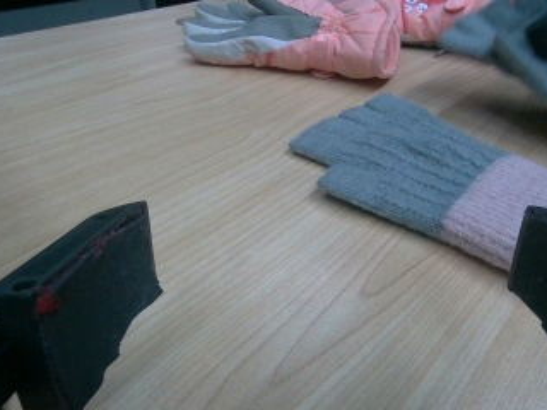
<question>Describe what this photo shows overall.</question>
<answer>Several gloves lie on a light wood-grain surface, some knitted in grey and pink and others padded in pink with grey and white. The dark jaws of a gripper come in from the left and right edges. The padded pink items are toward the back.</answer>
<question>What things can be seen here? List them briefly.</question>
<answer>Grey and pink knitted gloves, padded pink gloves, a wooden-looking tabletop and two dark gripper jaws.</answer>
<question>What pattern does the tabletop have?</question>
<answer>Light wood grain</answer>
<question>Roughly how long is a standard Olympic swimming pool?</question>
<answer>50 metres</answer>
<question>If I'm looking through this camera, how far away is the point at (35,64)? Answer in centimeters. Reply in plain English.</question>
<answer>Looking through the camera, the point at (35,64) is about 35.3 centimetres away.</answer>
